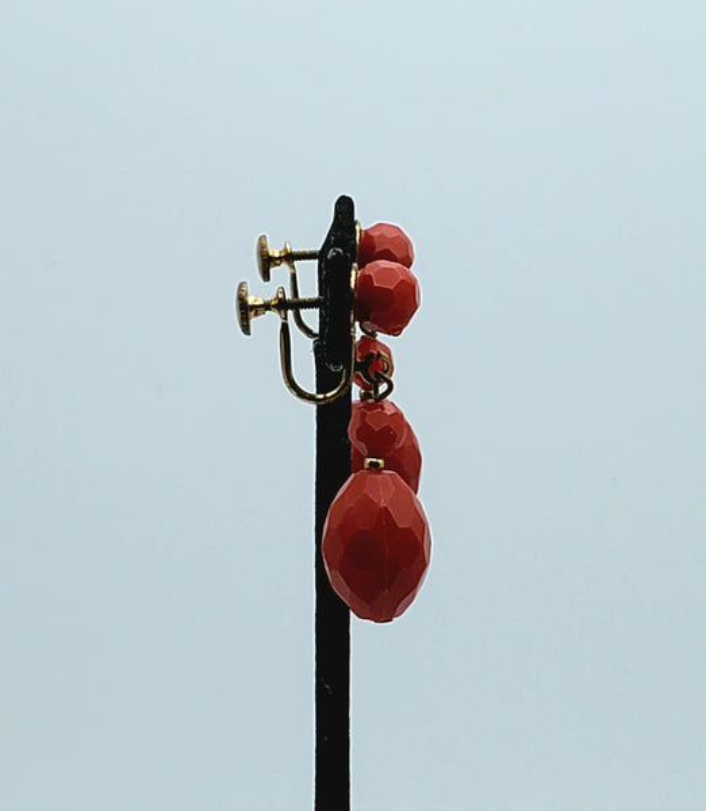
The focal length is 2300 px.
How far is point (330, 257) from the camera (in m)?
0.267
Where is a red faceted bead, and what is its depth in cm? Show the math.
Position in the image: (376, 545)
Edge pixels: (373, 471), (378, 621)
Apparent size = √((378 − 373)² + (621 − 471)²) = 150 px
Physical size ≈ 1.7 cm
Distance from the camera = focal length × physical size / apparent size = 2300 × 1.7 / 150 = 26.1 cm
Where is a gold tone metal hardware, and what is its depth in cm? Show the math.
Position in the image: (286, 338)
Edge pixels: (245, 281), (345, 391)
Apparent size = √((345 − 245)² + (391 − 281)²) = 149 px
Physical size ≈ 1.7 cm
Distance from the camera = focal length × physical size / apparent size = 2300 × 1.7 / 149 = 26.2 cm
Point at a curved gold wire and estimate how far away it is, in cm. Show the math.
Position in the image: (288, 360)
Edge pixels: (303, 399), (353, 265)
Apparent size = √((353 − 303)² + (399 − 265)²) = 143 px
Physical size ≈ 1.7 cm
Distance from the camera = focal length × physical size / apparent size = 2300 × 1.7 / 143 = 27.3 cm
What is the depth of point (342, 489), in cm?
26.6
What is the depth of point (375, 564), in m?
0.261
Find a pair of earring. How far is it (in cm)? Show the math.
Position in the image: (379, 450)
Edge pixels: (376, 621), (384, 223)
Apparent size = √((384 − 376)² + (621 − 223)²) = 398 px
Physical size ≈ 4.6 cm
Distance from the camera = focal length × physical size / apparent size = 2300 × 4.6 / 398 = 26.6 cm
